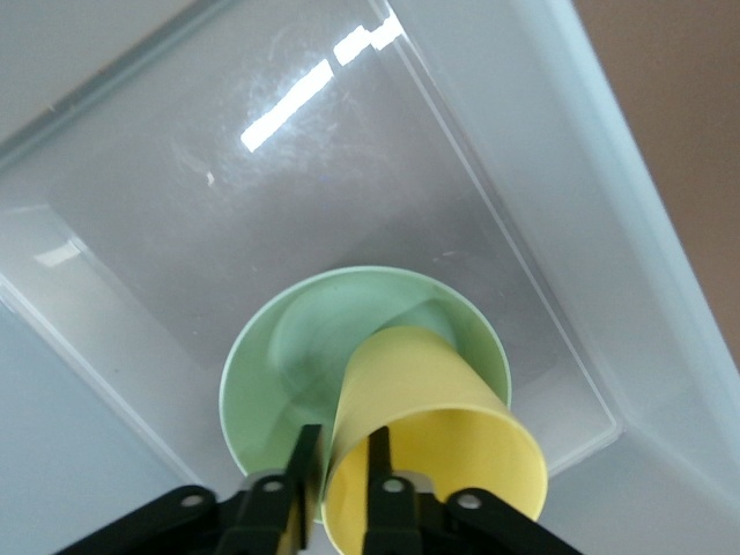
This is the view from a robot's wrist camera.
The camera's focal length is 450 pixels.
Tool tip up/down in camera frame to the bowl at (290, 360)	up
